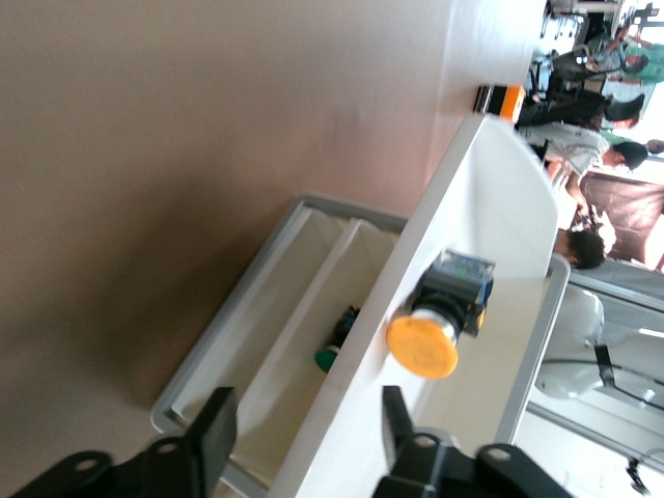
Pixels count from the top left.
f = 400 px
Q: What is the distance between the camera and the point at (244, 94) in cm? Digits only.
A: 36.3
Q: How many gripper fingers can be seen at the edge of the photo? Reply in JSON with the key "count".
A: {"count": 2}
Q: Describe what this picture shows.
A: A sideways view from above a gripper shows push buttons with round orange and green caps in a pale, grey-rimmed container split by a white wall, with people in the background.
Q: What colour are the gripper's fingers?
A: Black
Q: What's the depth of the button at (442, 317) in this frame in cm? Digits only.
A: 21.7
